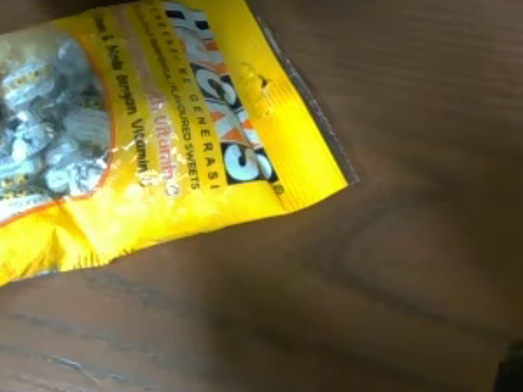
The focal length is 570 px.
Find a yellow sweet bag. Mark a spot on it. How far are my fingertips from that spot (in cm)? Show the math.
Where the fingertips would meet: pixel (215, 386), depth ~ 9.5 cm
Yellow sweet bag: pixel (165, 139), depth ~ 18.8 cm
Ahead = object depth - fingertip depth = 18.8 - 9.5 = 9.3 cm
Right of the fingertips ~ -1.7 cm
Down from the fingertips ~ -4.8 cm
Distance = sqrt(ahead**2 + right**2 + down**2) = sqrt(9.3**2 + (-1.7)**2 + (-4.8)**2) = 10.6 cm
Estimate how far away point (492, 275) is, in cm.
20.0
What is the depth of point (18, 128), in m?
0.19
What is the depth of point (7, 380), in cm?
19.6
